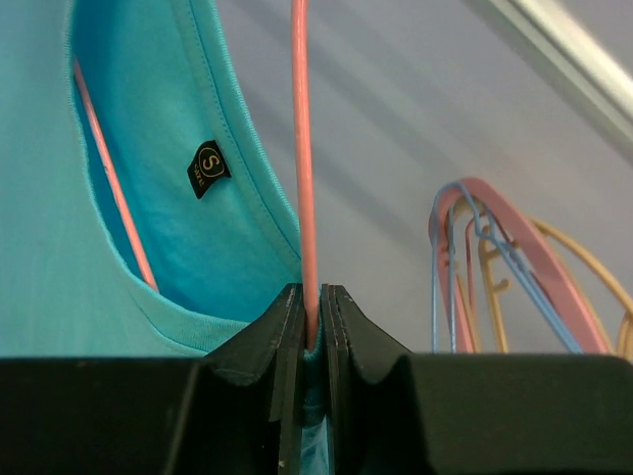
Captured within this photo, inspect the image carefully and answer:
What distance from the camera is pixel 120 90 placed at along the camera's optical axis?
0.551ft

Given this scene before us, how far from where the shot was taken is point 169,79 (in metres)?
0.155

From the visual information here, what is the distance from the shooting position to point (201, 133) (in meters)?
0.153

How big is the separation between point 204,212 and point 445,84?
28.8cm

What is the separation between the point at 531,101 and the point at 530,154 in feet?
0.178

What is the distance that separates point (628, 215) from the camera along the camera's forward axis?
1.266ft

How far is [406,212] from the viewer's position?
47.8 centimetres

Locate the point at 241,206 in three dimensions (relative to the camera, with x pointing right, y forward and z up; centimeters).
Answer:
(-2.8, 14.9, 1.1)

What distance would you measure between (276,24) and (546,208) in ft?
1.068

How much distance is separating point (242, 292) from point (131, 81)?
9.9 cm

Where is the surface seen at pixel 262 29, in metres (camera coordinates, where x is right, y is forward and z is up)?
(-0.052, 0.385, 0.201)

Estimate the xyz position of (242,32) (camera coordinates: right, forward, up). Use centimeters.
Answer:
(-7.3, 39.4, 20.3)

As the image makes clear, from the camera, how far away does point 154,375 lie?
3.3cm

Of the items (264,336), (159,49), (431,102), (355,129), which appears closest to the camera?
(264,336)

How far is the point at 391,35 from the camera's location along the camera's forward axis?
348 mm

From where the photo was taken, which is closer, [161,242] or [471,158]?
[161,242]

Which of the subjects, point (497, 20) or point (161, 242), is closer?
point (497, 20)

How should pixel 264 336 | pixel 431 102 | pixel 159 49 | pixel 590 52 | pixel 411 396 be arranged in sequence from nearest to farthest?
pixel 411 396 → pixel 264 336 → pixel 590 52 → pixel 159 49 → pixel 431 102

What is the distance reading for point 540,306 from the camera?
28.3 cm

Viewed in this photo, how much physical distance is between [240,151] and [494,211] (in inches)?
10.81

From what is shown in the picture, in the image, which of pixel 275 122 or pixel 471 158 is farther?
pixel 275 122

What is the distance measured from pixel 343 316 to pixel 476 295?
0.293 metres

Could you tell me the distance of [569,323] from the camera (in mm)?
264
